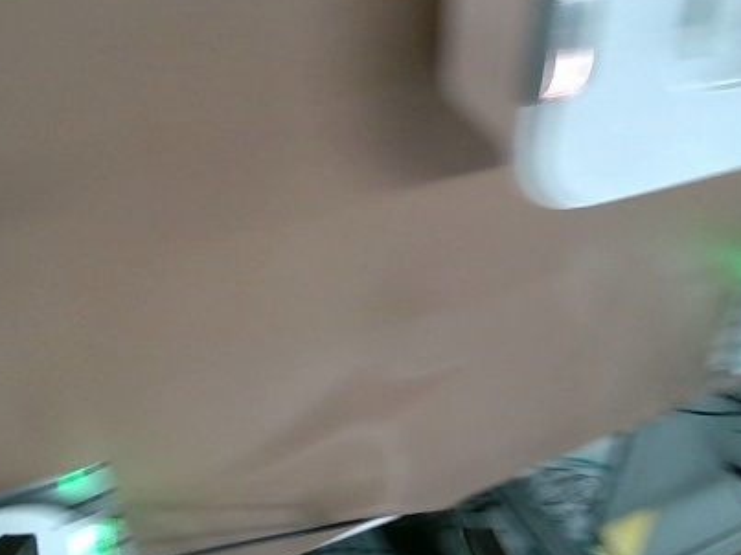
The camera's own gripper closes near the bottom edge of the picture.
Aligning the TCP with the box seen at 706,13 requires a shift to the right.
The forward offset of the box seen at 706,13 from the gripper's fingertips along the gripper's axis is 29 cm.
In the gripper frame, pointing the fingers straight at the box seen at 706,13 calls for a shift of 26 cm right and 20 cm up.
